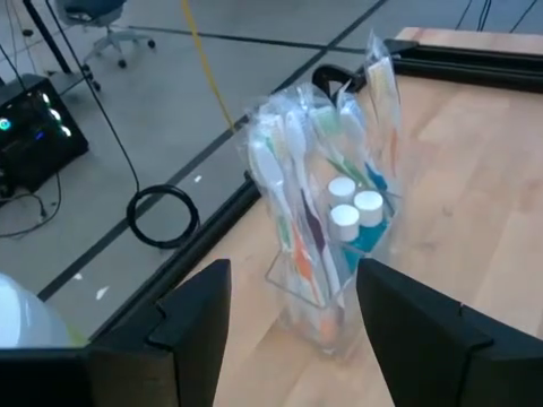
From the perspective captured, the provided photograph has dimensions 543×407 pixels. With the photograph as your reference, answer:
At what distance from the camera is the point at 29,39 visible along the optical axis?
2751mm

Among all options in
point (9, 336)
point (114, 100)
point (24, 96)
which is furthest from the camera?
point (114, 100)

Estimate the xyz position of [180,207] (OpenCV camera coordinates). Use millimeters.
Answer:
(-434, 19, 1725)

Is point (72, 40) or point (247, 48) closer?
point (247, 48)

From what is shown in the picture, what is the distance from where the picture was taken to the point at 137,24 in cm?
387.2

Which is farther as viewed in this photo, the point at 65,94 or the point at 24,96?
the point at 65,94

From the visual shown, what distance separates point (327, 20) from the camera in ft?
10.00

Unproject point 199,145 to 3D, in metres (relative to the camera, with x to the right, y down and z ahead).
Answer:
(-0.414, -0.334, 2.090)

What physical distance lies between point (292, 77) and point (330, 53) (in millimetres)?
395

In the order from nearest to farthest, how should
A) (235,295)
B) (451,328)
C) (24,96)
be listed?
(451,328) < (235,295) < (24,96)

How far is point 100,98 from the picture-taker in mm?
2777

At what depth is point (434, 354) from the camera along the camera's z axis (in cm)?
6.8

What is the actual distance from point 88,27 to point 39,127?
2002 millimetres

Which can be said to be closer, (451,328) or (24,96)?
(451,328)

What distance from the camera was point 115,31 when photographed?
352.7 cm

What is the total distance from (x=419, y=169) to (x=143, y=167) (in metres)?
1.82

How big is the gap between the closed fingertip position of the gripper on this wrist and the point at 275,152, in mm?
131

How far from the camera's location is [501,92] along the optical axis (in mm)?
523

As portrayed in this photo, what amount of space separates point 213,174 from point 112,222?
0.55 metres

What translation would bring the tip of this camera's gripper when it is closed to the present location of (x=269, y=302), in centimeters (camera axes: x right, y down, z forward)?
(-0.8, 7.5, 24.2)

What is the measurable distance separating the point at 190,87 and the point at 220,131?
2.303 ft

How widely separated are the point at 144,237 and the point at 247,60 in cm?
177.6

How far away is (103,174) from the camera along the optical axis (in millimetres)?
2052

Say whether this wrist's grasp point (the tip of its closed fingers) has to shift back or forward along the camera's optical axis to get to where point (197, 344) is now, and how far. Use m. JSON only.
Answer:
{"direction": "back", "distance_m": 0.040}

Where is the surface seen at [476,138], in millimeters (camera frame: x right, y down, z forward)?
(255, -81, 464)

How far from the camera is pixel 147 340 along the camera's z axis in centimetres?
5.9

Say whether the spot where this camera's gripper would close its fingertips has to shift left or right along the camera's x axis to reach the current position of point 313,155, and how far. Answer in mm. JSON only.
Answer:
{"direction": "right", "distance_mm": 23}
